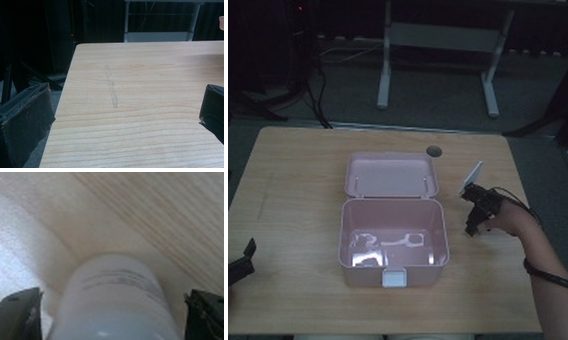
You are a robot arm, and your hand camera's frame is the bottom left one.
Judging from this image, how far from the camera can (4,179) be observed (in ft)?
0.37

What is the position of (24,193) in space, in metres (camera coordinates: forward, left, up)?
(0.113, 0.027, 0.019)

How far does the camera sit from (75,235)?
0.382ft

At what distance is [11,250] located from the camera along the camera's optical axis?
117 mm

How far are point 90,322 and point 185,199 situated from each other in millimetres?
59

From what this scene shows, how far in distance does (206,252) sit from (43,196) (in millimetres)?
53

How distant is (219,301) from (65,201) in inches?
2.11

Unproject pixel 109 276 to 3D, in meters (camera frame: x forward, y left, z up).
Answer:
(0.085, 0.001, -0.005)

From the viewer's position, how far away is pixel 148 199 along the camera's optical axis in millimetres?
114

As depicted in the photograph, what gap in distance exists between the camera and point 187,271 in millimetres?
119

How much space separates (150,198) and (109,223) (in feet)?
0.05

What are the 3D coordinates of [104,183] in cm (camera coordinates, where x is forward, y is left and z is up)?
(11.3, 0.3, 2.1)

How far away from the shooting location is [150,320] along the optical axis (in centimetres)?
7.2

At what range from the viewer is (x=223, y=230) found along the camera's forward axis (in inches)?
4.60

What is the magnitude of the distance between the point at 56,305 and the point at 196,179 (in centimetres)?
5.7

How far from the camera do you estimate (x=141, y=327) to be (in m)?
0.07

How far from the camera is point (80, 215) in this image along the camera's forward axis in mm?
115
